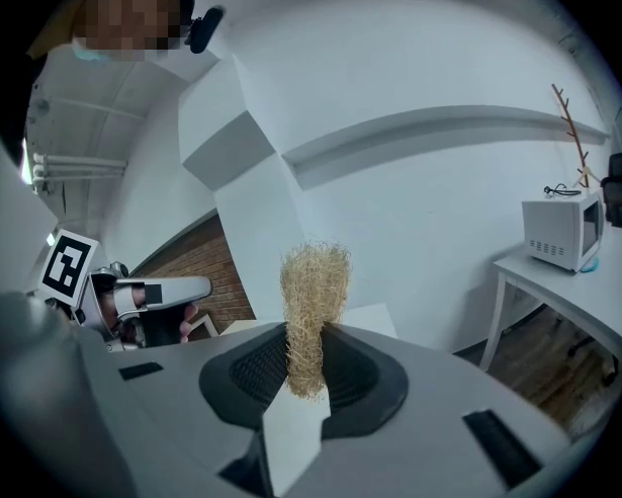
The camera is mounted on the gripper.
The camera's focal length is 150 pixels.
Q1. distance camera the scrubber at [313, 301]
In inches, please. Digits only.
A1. 3.6

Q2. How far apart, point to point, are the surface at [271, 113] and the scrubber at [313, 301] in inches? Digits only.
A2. 31.4

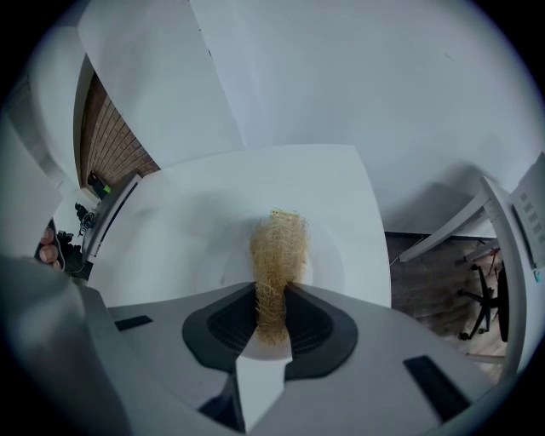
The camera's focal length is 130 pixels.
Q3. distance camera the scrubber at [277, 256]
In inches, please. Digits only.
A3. 3.5

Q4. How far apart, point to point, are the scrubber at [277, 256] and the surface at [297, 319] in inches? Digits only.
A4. 1.9

